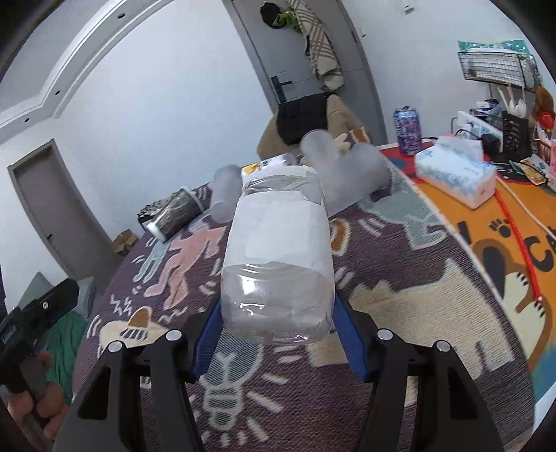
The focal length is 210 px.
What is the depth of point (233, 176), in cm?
48.3
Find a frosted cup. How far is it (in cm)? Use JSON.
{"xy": [226, 182], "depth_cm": 46.8}
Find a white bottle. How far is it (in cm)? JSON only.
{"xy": [277, 288], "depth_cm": 9.2}
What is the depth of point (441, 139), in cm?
25.0
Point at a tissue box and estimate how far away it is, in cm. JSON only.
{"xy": [452, 168], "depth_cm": 23.5}
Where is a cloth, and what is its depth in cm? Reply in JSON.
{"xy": [340, 120], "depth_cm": 75.2}
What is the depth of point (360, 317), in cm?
8.2
